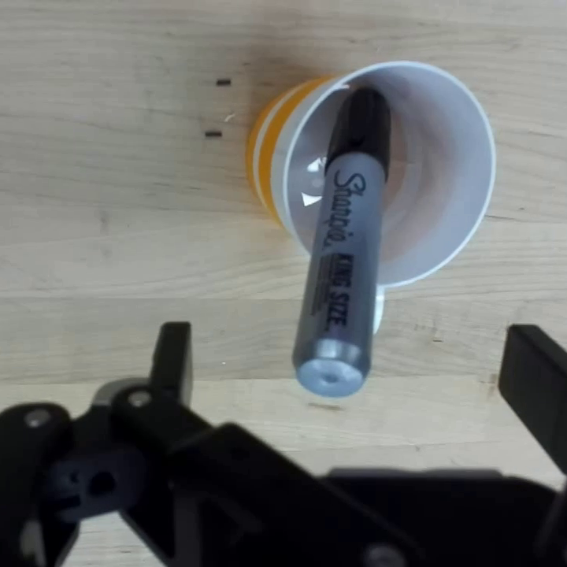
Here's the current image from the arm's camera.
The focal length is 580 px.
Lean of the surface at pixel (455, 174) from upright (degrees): 8
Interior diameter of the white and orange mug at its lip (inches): 2.6
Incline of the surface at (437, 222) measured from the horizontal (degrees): 77
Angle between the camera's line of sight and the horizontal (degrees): 68
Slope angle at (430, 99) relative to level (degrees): 83
